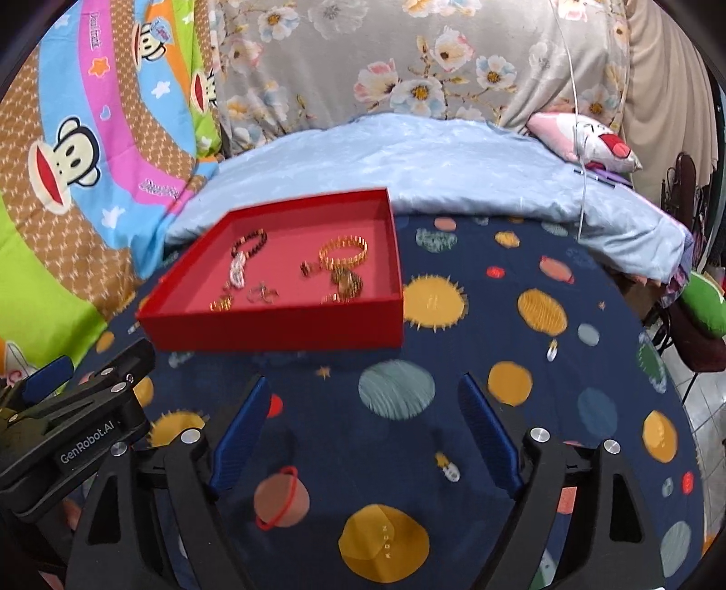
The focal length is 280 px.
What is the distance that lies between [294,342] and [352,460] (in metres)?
0.096

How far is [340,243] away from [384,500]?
280mm

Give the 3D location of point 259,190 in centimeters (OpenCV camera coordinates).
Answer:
(-19.6, -21.5, 46.8)

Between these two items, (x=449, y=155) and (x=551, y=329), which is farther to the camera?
(x=449, y=155)

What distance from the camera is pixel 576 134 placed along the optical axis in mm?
301

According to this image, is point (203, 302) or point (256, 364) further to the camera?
point (203, 302)

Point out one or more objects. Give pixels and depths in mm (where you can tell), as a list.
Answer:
- pink plush toy (585, 140)
- shallow red tray (272, 327): 193 mm
- dark bead bracelet (249, 242)
- gold watch (346, 282): 258 mm
- gold bracelet (343, 253)

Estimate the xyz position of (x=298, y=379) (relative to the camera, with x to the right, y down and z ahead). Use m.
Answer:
(-0.047, 0.053, 0.193)

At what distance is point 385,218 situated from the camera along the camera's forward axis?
14.86 inches

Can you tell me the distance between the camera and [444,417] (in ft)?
0.530

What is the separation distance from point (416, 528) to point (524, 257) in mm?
300

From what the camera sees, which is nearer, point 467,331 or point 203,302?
point 467,331

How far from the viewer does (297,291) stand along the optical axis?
27.8cm

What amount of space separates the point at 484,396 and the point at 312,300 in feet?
0.654

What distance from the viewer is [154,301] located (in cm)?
22.2

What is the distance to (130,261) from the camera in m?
0.335

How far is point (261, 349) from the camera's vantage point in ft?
0.694

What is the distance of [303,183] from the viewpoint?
469 mm
